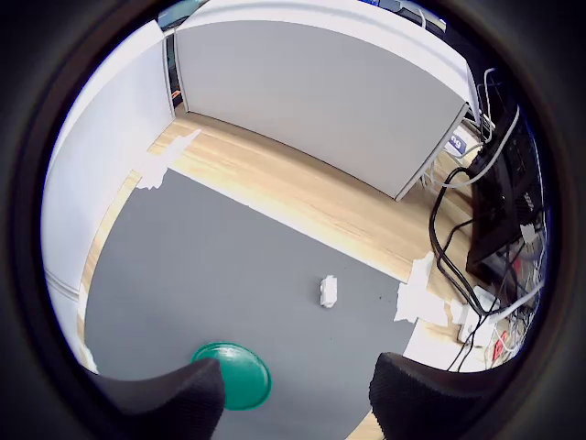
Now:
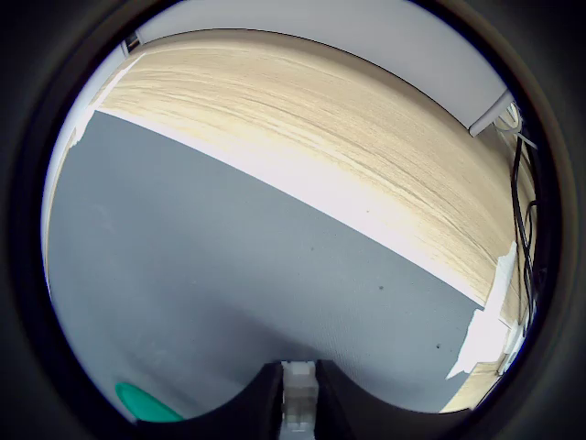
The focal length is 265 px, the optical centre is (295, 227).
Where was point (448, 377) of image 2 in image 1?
[395, 320]
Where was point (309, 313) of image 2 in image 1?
[319, 279]
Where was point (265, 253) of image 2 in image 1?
[302, 258]
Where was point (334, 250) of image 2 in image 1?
[327, 256]
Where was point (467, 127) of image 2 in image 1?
[393, 197]
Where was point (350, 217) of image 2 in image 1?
[332, 245]
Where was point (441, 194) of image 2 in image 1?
[371, 233]
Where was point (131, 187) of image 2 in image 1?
[235, 231]
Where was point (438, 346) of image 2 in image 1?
[380, 298]
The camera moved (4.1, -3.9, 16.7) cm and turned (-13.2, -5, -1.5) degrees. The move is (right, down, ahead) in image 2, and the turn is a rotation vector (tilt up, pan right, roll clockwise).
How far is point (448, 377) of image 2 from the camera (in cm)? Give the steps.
In image 1: (395, 320)
Lens distortion: too large to triangulate
Depth ≈ 8.4 cm
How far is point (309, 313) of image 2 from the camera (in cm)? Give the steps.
In image 1: (319, 279)
Lens distortion: too large to triangulate
Depth ≈ 9.1 cm
